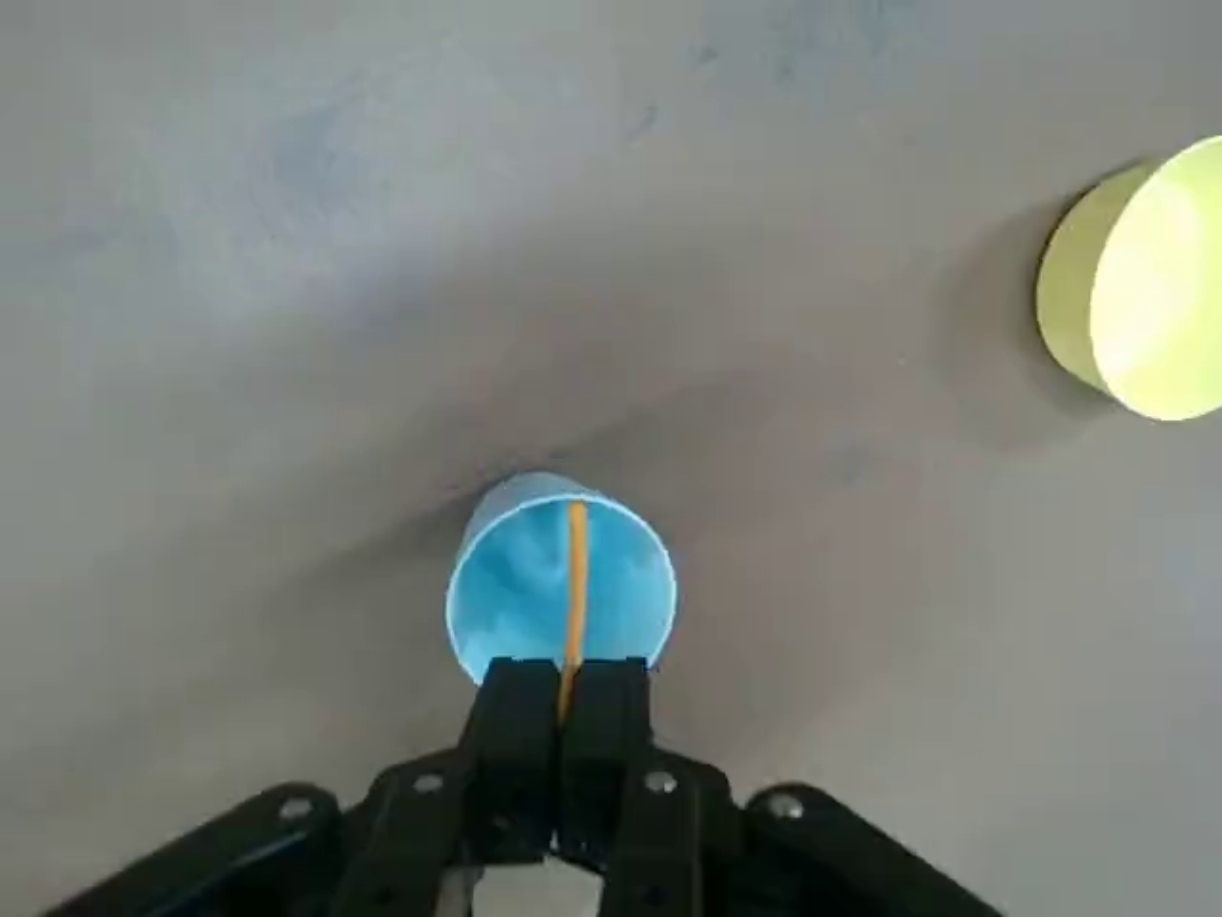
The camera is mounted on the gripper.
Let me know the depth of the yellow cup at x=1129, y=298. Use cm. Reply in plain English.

It's 35.5 centimetres away.

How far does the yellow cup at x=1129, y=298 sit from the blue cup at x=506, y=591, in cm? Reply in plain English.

~32.7 centimetres

